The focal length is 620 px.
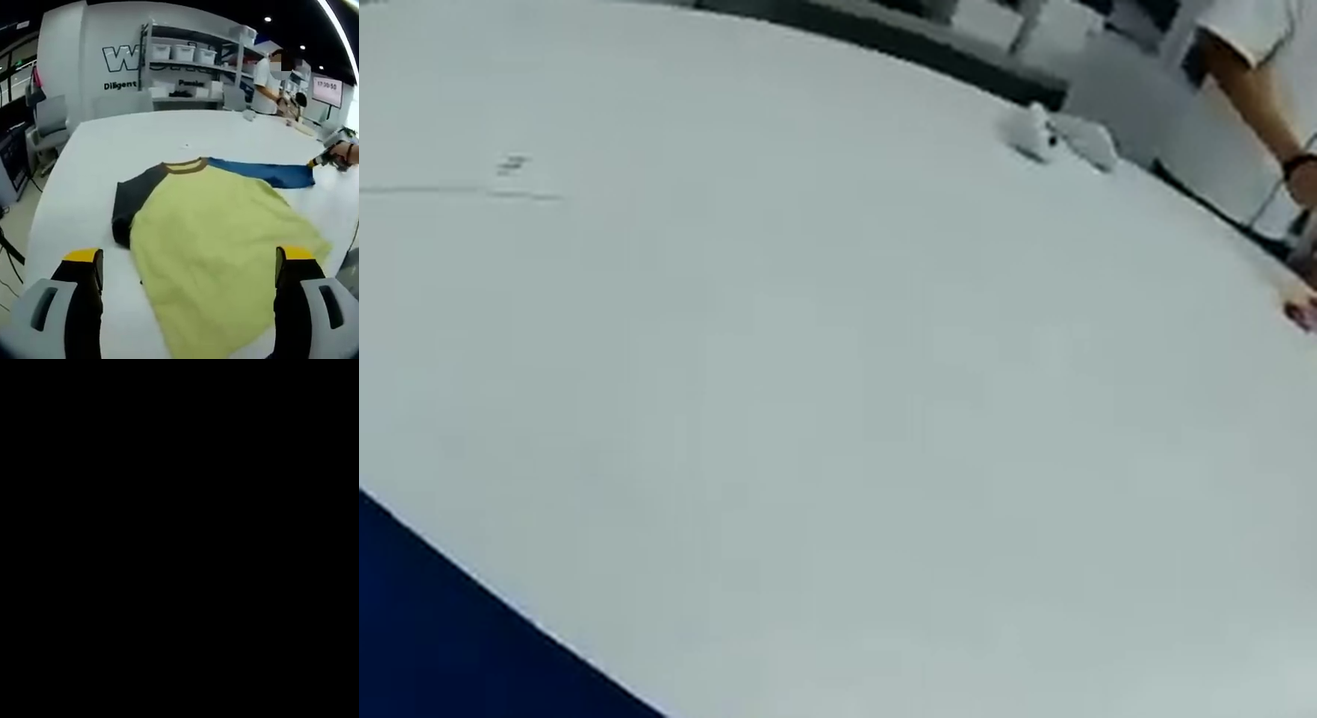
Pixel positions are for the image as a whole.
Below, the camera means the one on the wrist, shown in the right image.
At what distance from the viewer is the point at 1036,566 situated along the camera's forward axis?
0.220 metres

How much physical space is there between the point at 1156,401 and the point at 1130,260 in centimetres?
22.6

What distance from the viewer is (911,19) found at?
174.6cm

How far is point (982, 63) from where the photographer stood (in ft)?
7.286

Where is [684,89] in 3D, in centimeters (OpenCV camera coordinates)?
(-11.5, -22.9, 47.0)

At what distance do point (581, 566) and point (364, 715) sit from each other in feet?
0.253

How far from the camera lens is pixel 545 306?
0.234 meters

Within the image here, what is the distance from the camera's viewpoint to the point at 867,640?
6.86 inches

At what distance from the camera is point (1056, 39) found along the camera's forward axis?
1853 mm

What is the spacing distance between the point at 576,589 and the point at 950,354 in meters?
0.205

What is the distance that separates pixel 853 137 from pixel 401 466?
0.420 metres

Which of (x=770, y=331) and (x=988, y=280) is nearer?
(x=770, y=331)

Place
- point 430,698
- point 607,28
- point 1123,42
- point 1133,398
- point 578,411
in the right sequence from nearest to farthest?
1. point 430,698
2. point 578,411
3. point 1133,398
4. point 607,28
5. point 1123,42

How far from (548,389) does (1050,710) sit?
0.208 meters

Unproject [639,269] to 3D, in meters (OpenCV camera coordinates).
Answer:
(-0.087, -0.043, 0.270)

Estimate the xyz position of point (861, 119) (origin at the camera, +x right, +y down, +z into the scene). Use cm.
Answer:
(2.6, -22.0, 53.7)

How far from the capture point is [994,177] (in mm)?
540

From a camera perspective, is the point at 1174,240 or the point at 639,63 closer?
the point at 639,63

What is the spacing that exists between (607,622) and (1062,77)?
7.354ft

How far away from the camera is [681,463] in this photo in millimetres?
199

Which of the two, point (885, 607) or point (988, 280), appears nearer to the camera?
point (885, 607)

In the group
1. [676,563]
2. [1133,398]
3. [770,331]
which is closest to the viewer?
[676,563]

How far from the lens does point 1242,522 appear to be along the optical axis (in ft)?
1.005
